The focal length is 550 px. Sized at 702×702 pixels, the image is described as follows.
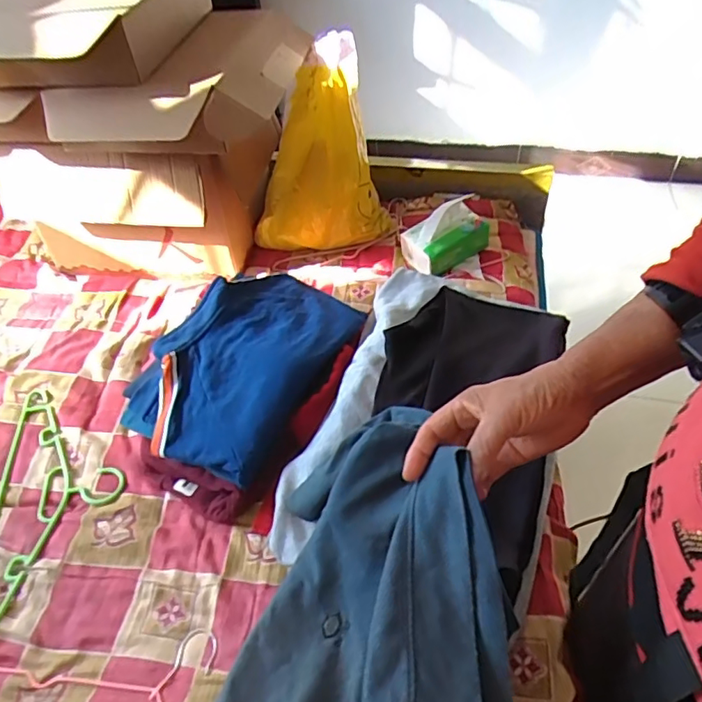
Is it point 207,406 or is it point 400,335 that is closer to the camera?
point 207,406

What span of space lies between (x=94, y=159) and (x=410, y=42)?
6.150 feet

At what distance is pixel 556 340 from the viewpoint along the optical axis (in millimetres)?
808

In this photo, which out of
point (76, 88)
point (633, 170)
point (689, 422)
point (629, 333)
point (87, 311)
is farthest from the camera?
point (633, 170)

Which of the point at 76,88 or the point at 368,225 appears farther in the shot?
the point at 368,225

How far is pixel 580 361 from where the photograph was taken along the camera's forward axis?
0.42 metres

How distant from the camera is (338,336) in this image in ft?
2.74

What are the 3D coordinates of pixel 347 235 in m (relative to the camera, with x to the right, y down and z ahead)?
(-0.006, -0.236, 1.134)

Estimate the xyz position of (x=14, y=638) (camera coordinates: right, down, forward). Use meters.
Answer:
(-0.392, 0.336, 0.645)

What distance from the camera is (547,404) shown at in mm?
403

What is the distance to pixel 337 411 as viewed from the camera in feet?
2.36

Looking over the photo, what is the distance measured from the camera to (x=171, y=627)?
2.130 feet

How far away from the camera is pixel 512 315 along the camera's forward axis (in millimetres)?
857

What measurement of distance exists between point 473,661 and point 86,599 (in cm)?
49.2

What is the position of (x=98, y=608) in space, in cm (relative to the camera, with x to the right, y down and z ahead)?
(-30.3, 30.9, 66.3)

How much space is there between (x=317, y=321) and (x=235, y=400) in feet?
0.62

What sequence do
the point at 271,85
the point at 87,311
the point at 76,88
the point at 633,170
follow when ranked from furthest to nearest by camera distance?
the point at 633,170
the point at 87,311
the point at 271,85
the point at 76,88

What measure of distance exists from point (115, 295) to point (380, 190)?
0.58 meters

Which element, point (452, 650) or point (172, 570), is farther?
point (172, 570)

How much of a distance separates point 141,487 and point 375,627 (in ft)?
1.55

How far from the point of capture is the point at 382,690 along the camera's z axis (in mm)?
398

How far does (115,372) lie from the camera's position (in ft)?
3.02

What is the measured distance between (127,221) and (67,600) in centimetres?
57.1
